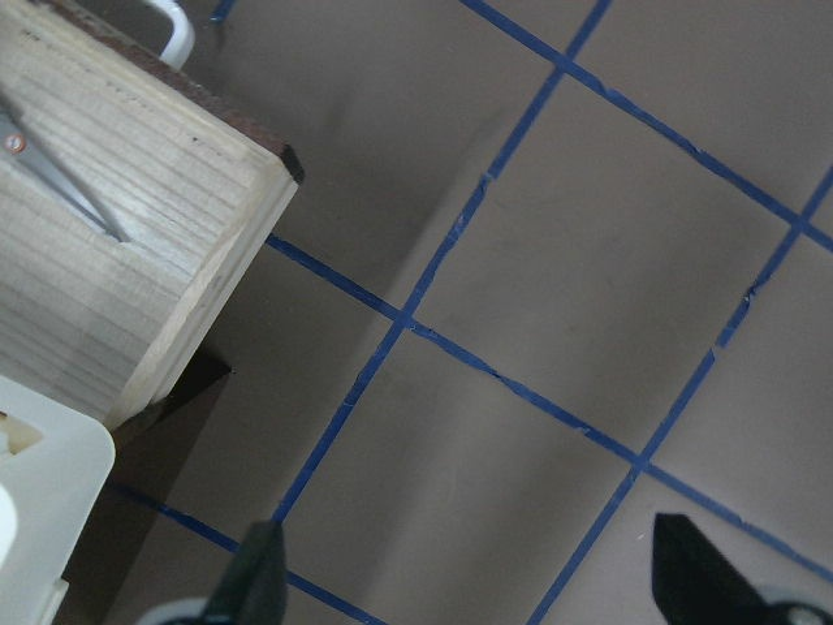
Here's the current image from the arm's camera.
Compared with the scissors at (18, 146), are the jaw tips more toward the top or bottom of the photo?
Bottom.
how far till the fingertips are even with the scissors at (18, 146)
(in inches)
8.4 inches.
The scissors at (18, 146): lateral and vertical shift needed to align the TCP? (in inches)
Left by 9.9 inches, up by 5.3 inches.
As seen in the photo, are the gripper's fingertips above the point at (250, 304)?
No.
